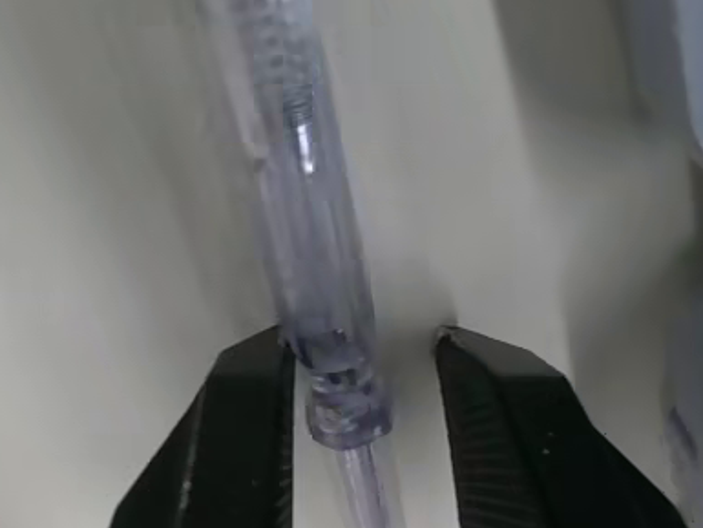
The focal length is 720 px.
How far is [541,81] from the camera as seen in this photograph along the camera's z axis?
0.08 m

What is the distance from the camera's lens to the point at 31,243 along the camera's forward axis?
8.6cm

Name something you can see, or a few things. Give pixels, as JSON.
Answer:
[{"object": "clear-handled tester screwdriver", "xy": [285, 198]}]

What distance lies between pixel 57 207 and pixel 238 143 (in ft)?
0.08

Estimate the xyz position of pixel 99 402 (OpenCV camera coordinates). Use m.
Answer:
(-0.035, 0.019, 0.097)

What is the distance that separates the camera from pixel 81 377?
3.73 inches

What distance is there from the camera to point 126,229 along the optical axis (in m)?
0.09

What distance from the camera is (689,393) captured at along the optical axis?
8.9cm

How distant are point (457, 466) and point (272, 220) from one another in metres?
0.04

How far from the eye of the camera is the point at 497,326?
0.312ft

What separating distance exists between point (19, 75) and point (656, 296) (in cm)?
8.0

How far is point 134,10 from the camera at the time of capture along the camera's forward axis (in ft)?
0.24

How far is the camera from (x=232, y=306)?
0.298ft

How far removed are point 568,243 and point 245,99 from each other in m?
0.04

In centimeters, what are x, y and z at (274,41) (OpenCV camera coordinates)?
(-0.8, -2.3, 7.6)

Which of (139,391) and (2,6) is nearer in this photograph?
(2,6)
